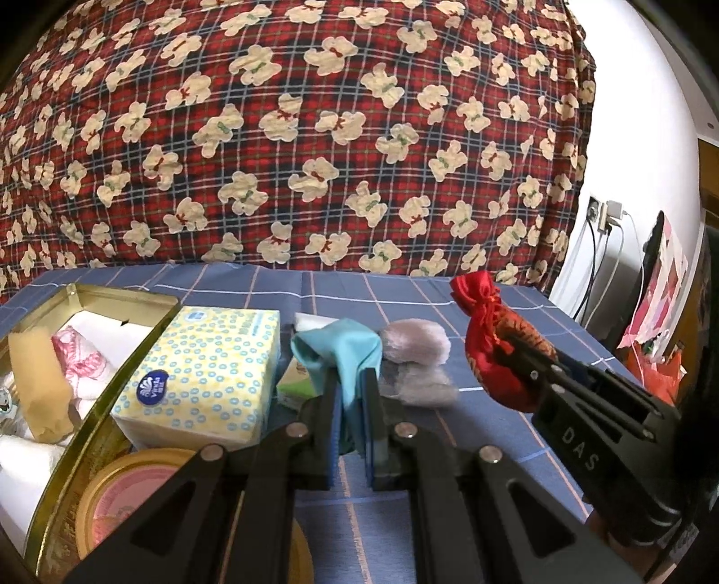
Q: How much distance separates the camera from the surface at (426, 234) (cm)?
A: 48.1 cm
Q: From where this photo was taken, how far away is the surface at (541, 151) (cm)?
A: 42.4 cm
Q: How big is the depth gap between the surface at (508, 235) and the surface at (392, 139) (cm)?
A: 13.0 cm
